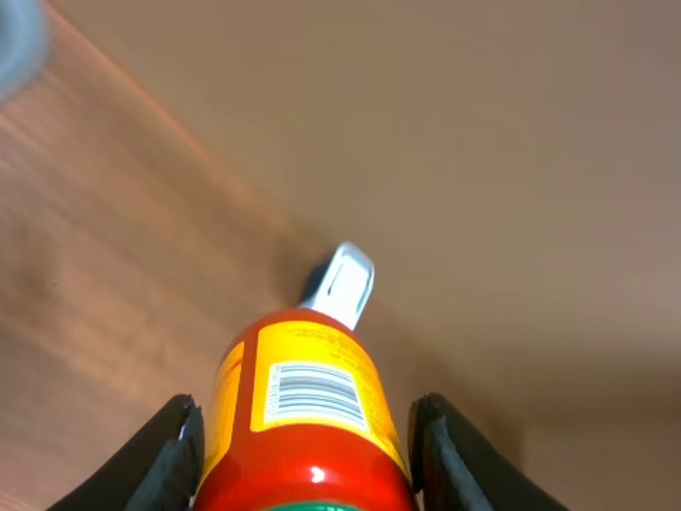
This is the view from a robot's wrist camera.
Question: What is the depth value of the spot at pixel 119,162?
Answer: 59.1 cm

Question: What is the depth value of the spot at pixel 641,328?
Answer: 78.1 cm

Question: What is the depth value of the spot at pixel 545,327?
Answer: 83.9 cm

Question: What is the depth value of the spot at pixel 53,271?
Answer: 48.7 cm

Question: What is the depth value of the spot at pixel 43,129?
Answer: 52.9 cm

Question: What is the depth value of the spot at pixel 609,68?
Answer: 50.0 cm

